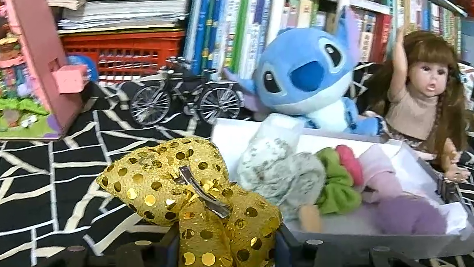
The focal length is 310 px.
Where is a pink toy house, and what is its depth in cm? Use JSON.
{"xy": [20, 85], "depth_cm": 34.8}
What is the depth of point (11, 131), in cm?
36.7
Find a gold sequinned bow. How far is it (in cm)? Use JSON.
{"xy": [228, 227], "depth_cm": 14.0}
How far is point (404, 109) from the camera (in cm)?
45.2
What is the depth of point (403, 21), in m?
0.519
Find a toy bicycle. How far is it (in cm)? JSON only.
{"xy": [206, 98], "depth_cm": 47.6}
